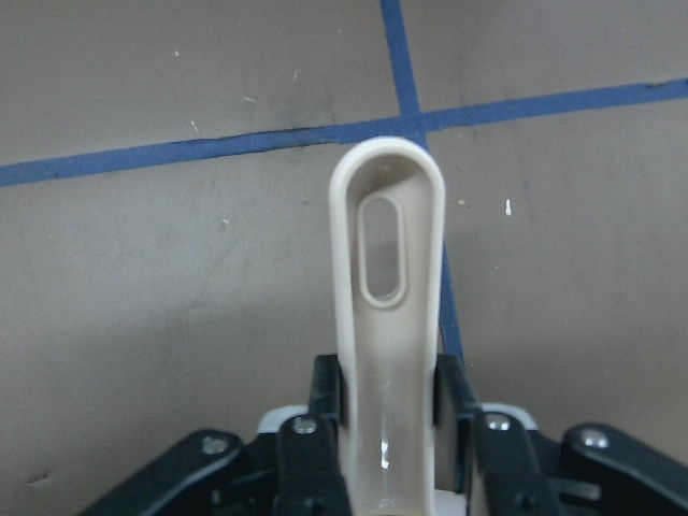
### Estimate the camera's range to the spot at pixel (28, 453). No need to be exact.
223 mm

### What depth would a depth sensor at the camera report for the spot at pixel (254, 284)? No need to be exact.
234 mm

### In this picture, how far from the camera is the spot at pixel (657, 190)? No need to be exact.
249 mm

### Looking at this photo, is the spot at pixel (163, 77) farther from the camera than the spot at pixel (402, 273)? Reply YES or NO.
YES

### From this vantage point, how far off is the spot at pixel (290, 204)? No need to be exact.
238 mm

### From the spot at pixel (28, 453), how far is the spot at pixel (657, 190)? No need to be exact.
321 mm

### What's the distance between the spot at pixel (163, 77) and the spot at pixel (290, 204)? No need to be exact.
86 mm

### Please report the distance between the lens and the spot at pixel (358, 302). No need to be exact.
159 mm

